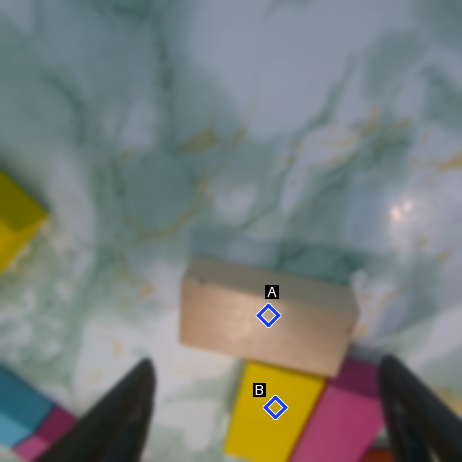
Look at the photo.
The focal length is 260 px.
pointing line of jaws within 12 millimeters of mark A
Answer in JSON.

{"value": false}

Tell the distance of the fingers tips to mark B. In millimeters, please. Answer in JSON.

{"value_mm": 22}

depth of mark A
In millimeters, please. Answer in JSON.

{"value_mm": 88}

